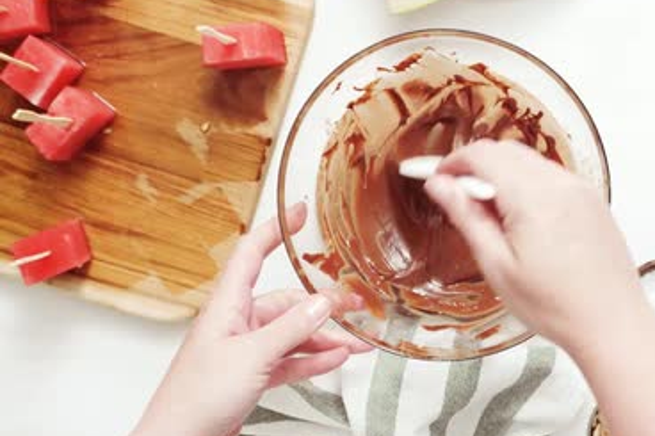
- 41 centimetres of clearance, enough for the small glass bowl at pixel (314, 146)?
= yes
